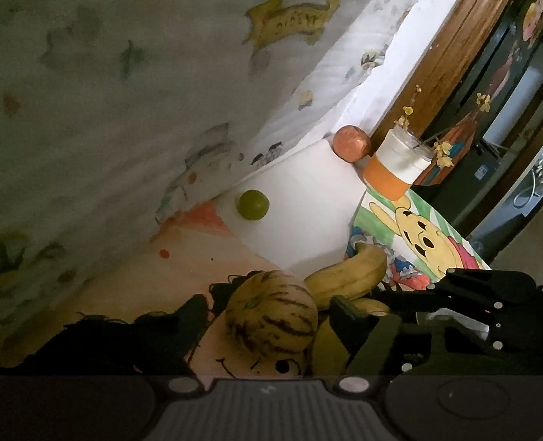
Which sits closer to the camera, the spot at pixel (124, 173) or the spot at pixel (314, 359), in this frame?
The spot at pixel (124, 173)
Of the spot at pixel (163, 381) and the spot at pixel (406, 98), is the latter farther from the camera?
Yes
Between the spot at pixel (402, 33) and the spot at pixel (406, 98), how far is it? Measure in meters.
Approximately 0.126 metres
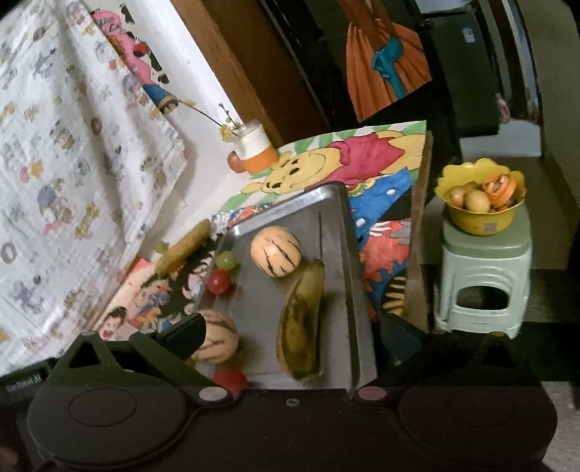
Which sits closer to the camera, the spot at pixel (265, 429) or the spot at pixel (465, 49), in this frame?
The spot at pixel (265, 429)
Of the spot at pixel (252, 369) and the spot at pixel (94, 322), is the latter farther from the camera?
Yes
Between the spot at pixel (265, 429) and the spot at pixel (246, 307), how far is it? Measure in meters.
Approximately 0.250 metres
